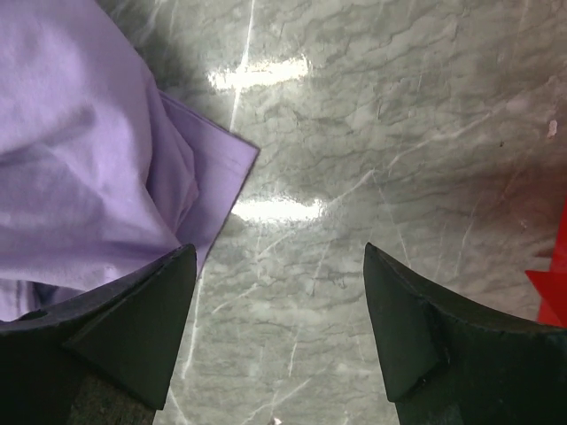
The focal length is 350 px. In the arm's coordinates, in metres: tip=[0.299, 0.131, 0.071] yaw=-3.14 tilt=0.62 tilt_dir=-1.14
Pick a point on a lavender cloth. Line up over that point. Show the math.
Lavender cloth: pixel (117, 176)
Where the gripper would land: (311, 211)
Offset right in the image ≈ -0.085 m
Offset up in the image ≈ 0.027 m
Image right, in the arm's axes = (cos(yaw), sin(yaw)) = (cos(-3.14), sin(-3.14)) = (-1.000, -0.002)
Image up, in the arm's axes = (-sin(yaw), cos(yaw)) = (0.002, -1.000)
Move = offset right × image right + offset up × image up = -0.085 × (-1.000, -0.002) + 0.027 × (0.002, -1.000) = (0.085, -0.027) m
Target = tip + move = (0.299, 0.131) + (0.085, -0.027) = (0.384, 0.104) m
Length of the move = √(0.085² + (-0.027)²) = 0.089 m
Lined up before moving (within 0.02 m)? 0.089 ≥ 0.02, so no
